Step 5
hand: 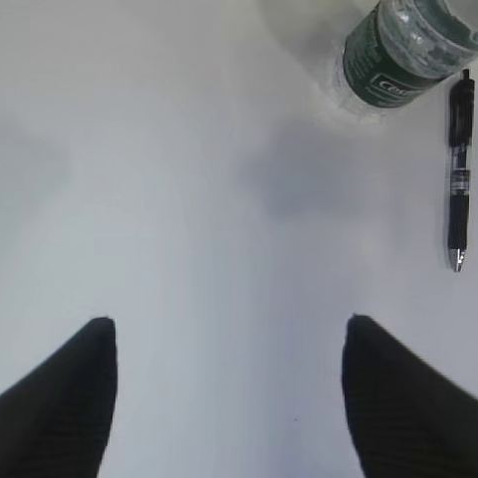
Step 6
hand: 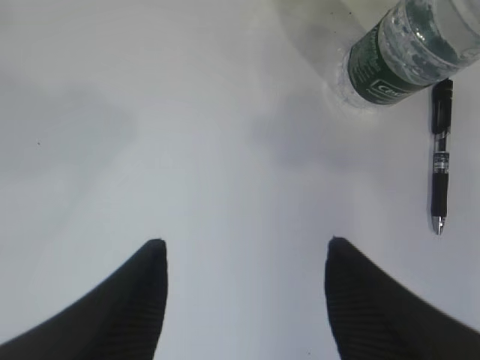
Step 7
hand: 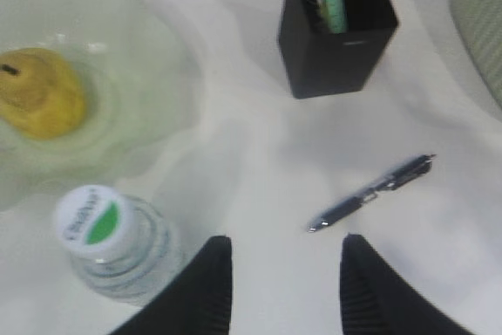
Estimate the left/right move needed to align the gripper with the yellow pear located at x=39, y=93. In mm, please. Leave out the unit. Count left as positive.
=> +181
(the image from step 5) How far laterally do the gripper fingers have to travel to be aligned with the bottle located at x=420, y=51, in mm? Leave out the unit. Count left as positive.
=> -100
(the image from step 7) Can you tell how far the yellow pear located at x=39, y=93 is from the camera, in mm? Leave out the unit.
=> 320
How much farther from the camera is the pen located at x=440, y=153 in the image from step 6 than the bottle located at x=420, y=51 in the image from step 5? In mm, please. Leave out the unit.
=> 74
